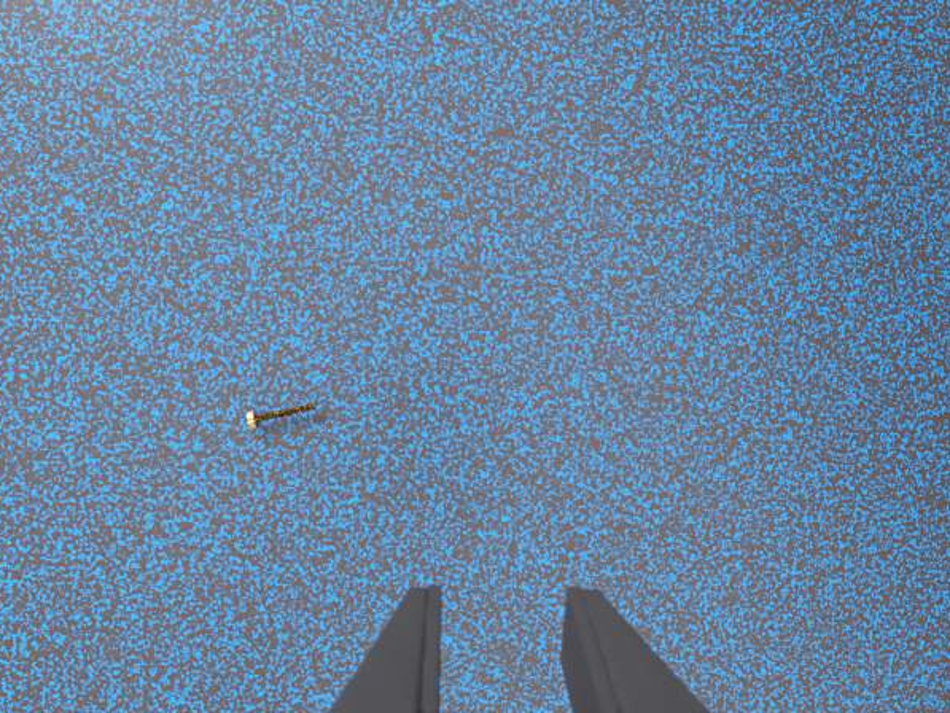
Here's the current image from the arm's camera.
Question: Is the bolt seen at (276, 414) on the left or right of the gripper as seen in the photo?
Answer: Left.

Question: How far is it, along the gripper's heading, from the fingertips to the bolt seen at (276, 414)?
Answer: 0.141 meters.

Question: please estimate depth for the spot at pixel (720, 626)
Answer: 0.274 meters.

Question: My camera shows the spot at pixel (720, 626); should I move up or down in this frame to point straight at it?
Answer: Down.

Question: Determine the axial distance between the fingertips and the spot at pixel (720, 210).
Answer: 0.182 meters.

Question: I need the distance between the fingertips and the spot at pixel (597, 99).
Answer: 0.226 meters.

